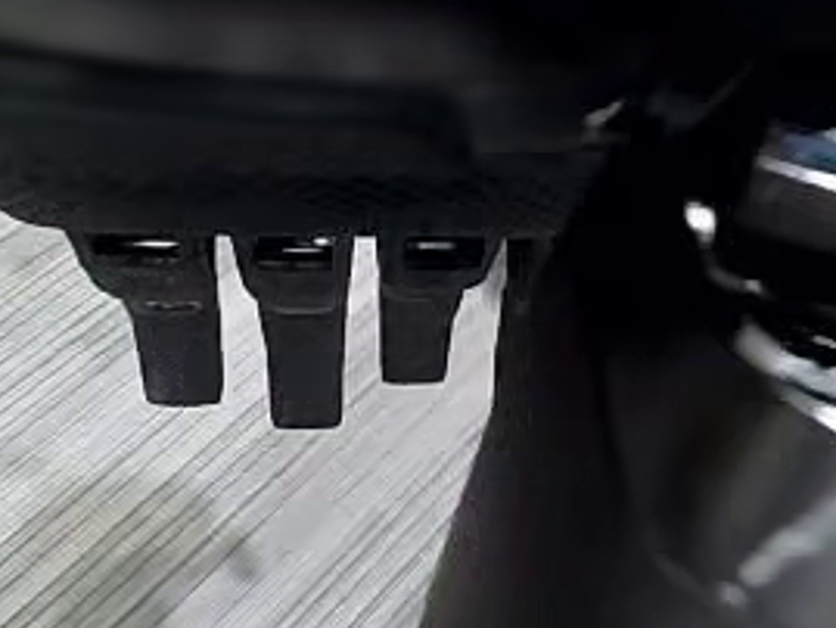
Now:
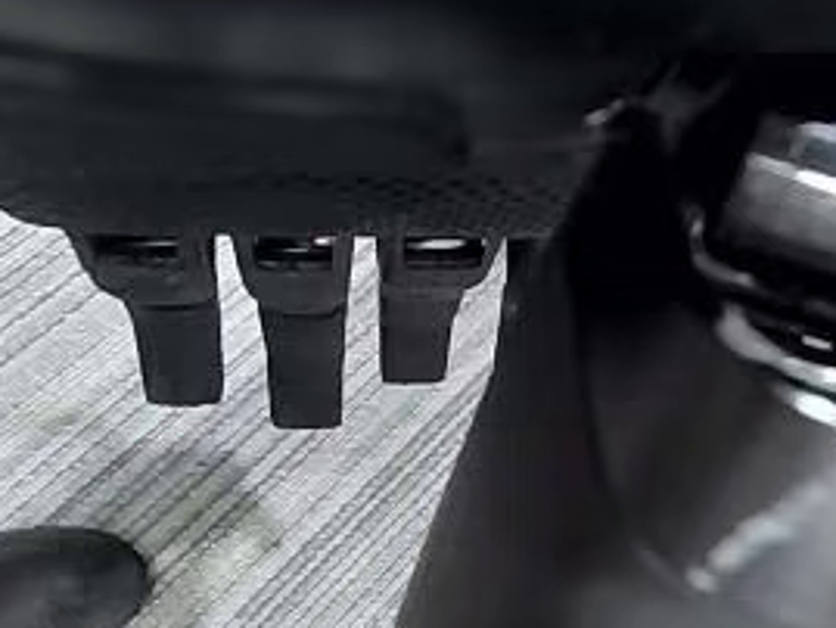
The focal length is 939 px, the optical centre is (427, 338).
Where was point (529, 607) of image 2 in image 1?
on the gripper
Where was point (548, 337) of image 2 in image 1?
on the gripper
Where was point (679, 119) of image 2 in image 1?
on the gripper
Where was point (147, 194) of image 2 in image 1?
on the gripper
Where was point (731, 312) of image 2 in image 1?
on the gripper
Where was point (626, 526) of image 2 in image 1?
on the gripper
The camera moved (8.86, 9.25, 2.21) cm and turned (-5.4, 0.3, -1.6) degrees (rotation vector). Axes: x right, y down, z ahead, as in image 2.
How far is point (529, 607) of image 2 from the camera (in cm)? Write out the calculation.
Match in image 1: it moves with the camera, so can't triangulate
Estimated depth: about 6.4 cm
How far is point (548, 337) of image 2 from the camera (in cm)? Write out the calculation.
Match in image 1: it moves with the camera, so can't triangulate
Estimated depth: about 6.3 cm
